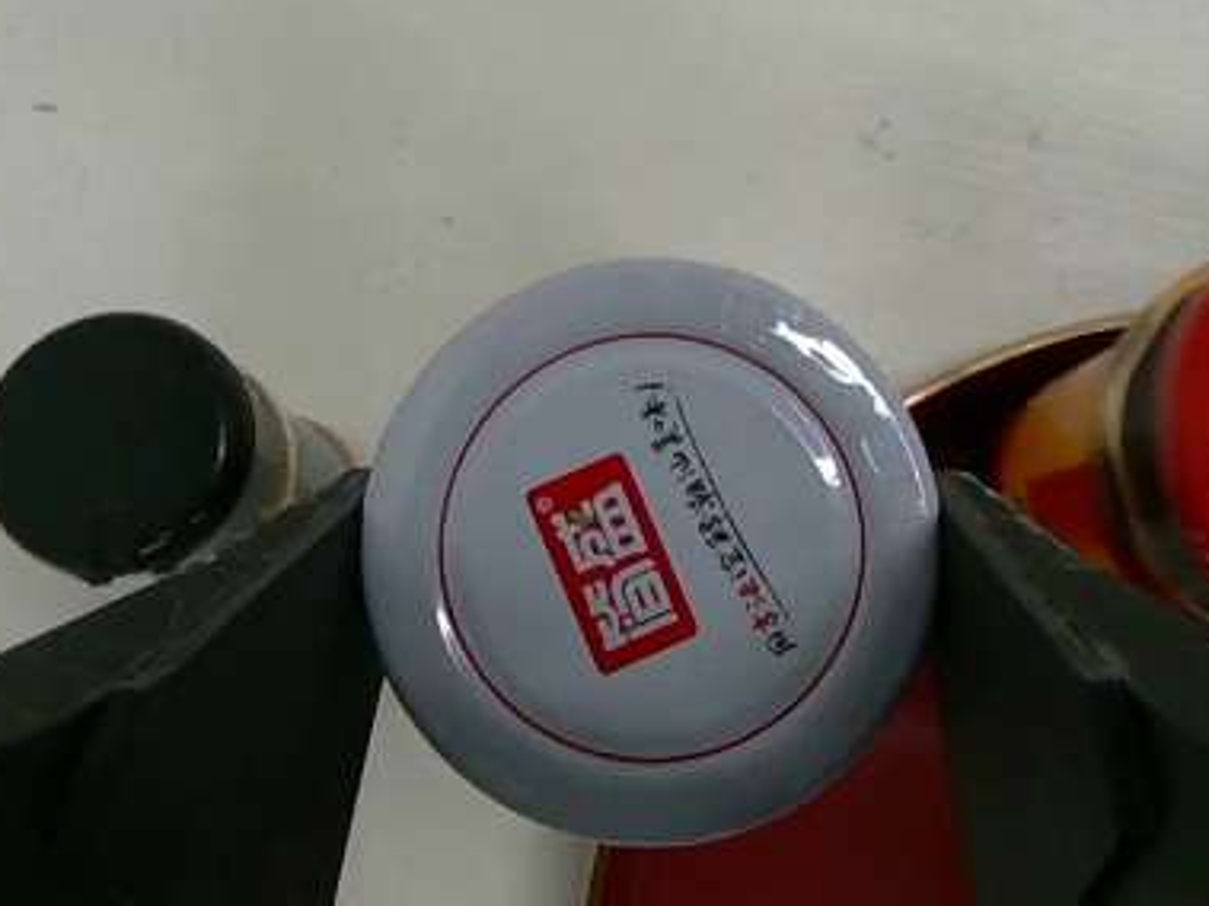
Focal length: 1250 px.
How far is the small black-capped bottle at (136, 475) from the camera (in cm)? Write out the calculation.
True span ≈ 3.9 cm
Edge pixels: (67, 569), (225, 356)
Span in the image = √((225 − 67)² + (569 − 356)²) = 265 px
Distance from the camera = focal length × true span ÷ span in the image = 1250 × 3.9 ÷ 265 = 18.4 cm
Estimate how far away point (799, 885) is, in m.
0.279
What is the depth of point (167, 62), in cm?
31.0
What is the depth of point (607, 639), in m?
0.128
